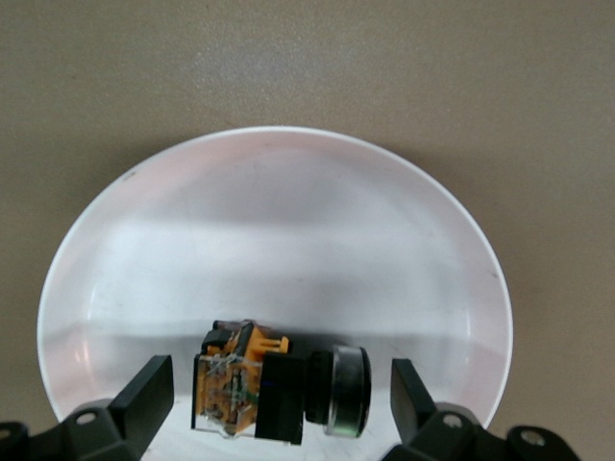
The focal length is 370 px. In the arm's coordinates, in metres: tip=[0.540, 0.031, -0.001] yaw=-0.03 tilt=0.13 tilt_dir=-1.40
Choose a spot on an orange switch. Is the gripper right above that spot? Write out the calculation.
Orange switch: at (244, 388)
Going straight down, the gripper lands at: (285, 367)
Error right in the image ≈ -0.014 m
Error up in the image ≈ 0.009 m (measured parallel to the ground, though from here the point appears below the landing spot)
Image right, in the arm's axes = (cos(yaw), sin(yaw)) = (cos(-0.03), sin(-0.03)) = (1.000, -0.030)
Image up, in the arm's axes = (-sin(yaw), cos(yaw)) = (0.030, 1.000)
Move = error right × image right + error up × image up = -0.014 × (1.000, -0.030) + 0.009 × (0.030, 1.000) = (-0.014, 0.009) m
New position = tip + move = (0.540, 0.031) + (-0.014, 0.009) = (0.526, 0.040) m
Length of the move = √((-0.014)² + 0.009²) = 0.017 m
Lined up (within 0.02 m)? 0.017 < 0.02, so yes
